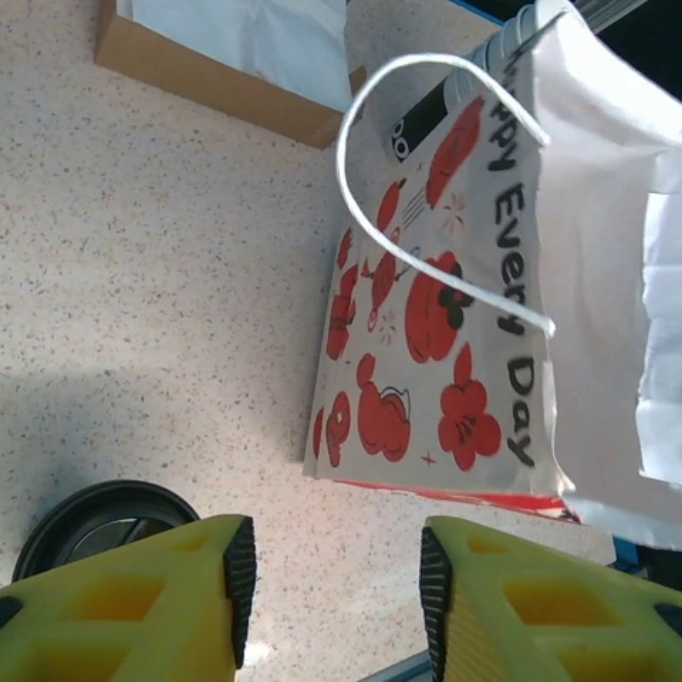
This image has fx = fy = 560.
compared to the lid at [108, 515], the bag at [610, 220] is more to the right in this shot.
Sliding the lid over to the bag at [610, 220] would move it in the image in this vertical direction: up.
